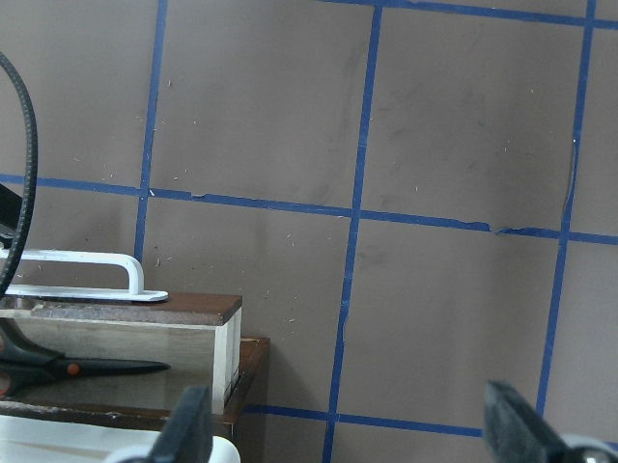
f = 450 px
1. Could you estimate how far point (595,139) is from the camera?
Point (595,139) sits about 501 mm away.
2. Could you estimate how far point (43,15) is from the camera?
Point (43,15) sits about 507 mm away.
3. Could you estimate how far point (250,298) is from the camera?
Point (250,298) sits about 519 mm away.
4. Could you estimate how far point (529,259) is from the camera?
Point (529,259) sits about 510 mm away.
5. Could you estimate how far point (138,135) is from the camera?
Point (138,135) sits about 512 mm away.
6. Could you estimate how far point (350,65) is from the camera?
Point (350,65) sits about 503 mm away.
